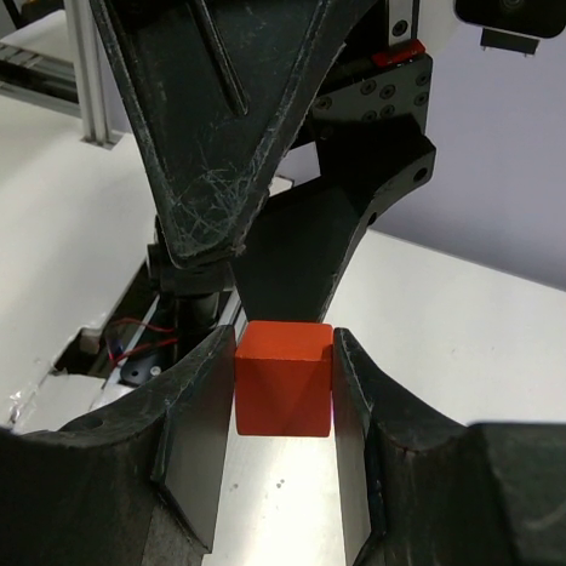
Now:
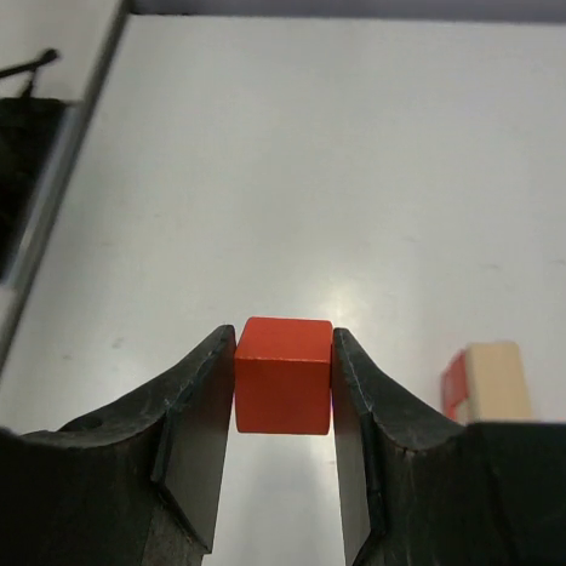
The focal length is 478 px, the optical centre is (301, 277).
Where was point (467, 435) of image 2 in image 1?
on the gripper
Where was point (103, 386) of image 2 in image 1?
[264, 519]
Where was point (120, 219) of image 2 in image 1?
hidden
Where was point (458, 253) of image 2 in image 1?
hidden
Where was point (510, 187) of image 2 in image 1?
out of view
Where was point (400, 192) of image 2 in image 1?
[497, 404]
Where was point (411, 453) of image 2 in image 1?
on the gripper
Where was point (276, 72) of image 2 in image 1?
[401, 283]
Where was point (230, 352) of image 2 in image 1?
on the gripper
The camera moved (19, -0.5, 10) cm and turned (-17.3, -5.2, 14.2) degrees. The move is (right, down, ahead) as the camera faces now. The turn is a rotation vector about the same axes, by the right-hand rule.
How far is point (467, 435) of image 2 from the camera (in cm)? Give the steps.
In image 1: it moves with the camera, so can't triangulate
Depth by eye ≈ 3.7 cm
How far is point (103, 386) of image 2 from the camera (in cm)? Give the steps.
In image 1: (264, 519)
Lens distortion: small
Without the rotation = (264, 519) rotated by (17.3, 5.2, -14.2) degrees = (347, 355)
Disparity in x = 347 - 103 = 244 px
Pixels from centre = 347 - 301 = 46 px
Depth = (focal length × move right - pixels from centre × move ahead) / disparity = (478 × 19 - 46 × 10) / 244 = (9082 - 460) / 244 = 8622 / 244 = 35.3 cm
